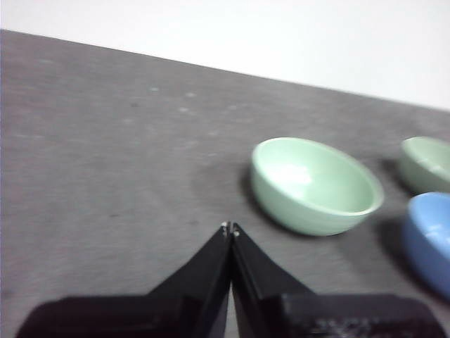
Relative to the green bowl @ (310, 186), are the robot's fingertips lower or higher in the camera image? In the camera image, the robot's fingertips appear lower than the green bowl @ (310, 186).
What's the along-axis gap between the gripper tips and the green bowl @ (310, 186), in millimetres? 261 millimetres along the approach axis.
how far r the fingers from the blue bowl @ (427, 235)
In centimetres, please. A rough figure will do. That's about 25 centimetres.
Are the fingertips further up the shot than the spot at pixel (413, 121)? No.
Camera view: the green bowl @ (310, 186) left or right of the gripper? Right, I think.
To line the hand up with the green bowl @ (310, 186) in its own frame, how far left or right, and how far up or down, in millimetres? Move the gripper 99 millimetres right and 88 millimetres down.
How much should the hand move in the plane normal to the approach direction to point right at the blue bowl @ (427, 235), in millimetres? In the tool frame, pointing the fingers straight at the blue bowl @ (427, 235) calls for a shift of 181 millimetres right and 90 millimetres down.
